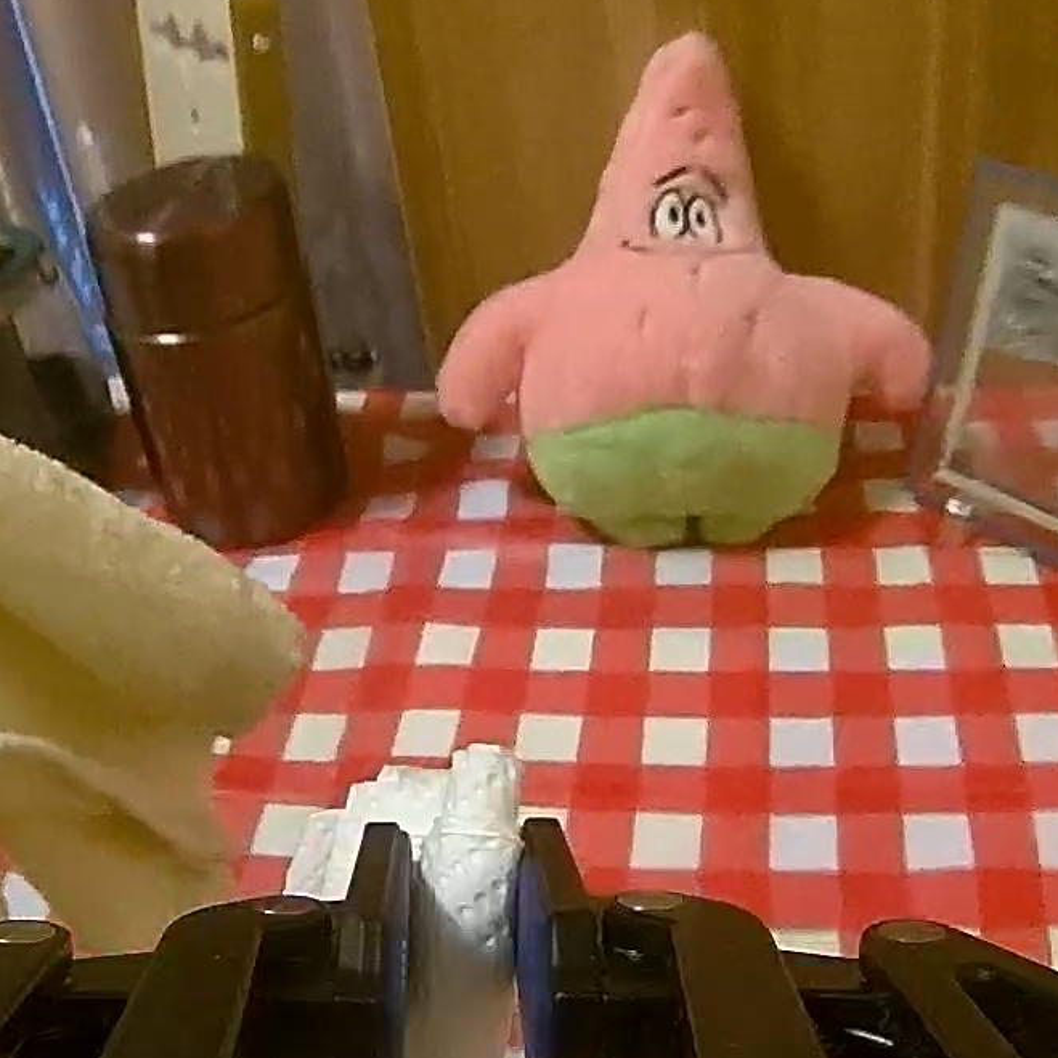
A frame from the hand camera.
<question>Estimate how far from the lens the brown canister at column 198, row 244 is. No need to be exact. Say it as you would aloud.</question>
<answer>fifty-six centimetres</answer>
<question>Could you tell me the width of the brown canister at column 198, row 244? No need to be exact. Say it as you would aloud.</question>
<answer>ten centimetres</answer>
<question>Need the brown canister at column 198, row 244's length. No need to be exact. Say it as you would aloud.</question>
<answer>twenty-one centimetres</answer>
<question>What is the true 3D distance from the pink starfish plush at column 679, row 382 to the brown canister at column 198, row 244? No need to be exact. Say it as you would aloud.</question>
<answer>twenty-four centimetres</answer>
